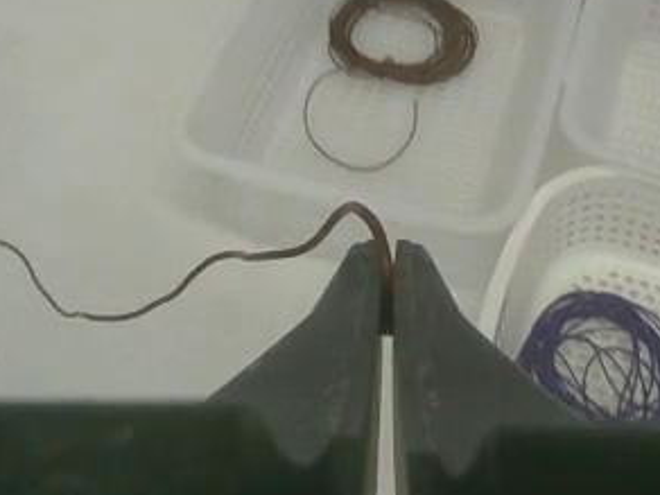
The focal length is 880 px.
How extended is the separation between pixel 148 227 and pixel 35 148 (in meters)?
0.138

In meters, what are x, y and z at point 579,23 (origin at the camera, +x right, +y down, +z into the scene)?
(0.204, -0.182, 0.694)

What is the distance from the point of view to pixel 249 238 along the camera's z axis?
0.711 metres

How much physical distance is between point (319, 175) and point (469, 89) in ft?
0.532

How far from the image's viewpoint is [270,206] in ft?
2.373

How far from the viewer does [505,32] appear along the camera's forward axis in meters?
0.812

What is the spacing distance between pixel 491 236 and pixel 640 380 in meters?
0.148

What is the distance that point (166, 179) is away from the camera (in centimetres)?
74.6

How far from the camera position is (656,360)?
628 millimetres

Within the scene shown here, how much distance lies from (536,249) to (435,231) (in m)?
0.075

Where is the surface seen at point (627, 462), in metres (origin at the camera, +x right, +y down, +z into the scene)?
(0.011, 0.008, 0.032)

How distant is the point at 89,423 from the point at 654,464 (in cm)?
2.1

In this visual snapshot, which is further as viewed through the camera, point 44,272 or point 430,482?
point 44,272

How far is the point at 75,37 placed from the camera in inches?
33.26

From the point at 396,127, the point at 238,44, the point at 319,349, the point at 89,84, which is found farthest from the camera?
the point at 89,84

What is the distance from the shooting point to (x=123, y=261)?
2.314 ft

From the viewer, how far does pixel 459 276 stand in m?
0.680

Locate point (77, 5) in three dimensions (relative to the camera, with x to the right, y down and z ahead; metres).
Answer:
(-0.249, -0.240, 0.869)

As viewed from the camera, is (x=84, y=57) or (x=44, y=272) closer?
(x=44, y=272)

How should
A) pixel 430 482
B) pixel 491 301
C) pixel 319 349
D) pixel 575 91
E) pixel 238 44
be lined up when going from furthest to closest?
pixel 238 44 > pixel 575 91 > pixel 491 301 > pixel 319 349 > pixel 430 482

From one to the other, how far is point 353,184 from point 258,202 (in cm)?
7.9

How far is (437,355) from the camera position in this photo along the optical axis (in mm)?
92

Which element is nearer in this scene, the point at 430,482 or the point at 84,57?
the point at 430,482
